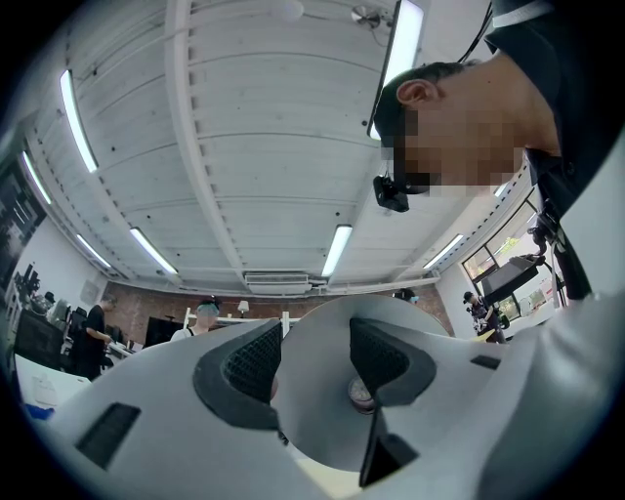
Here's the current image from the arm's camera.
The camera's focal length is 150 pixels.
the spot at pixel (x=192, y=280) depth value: 3.2 meters
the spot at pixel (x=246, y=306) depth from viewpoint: 2.6 meters
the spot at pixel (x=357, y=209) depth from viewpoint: 1.8 meters
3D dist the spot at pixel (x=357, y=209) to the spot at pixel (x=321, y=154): 0.8 meters
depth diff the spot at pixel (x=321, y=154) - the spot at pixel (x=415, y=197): -0.5 meters
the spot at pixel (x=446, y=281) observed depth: 3.6 meters
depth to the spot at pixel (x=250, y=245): 2.4 meters
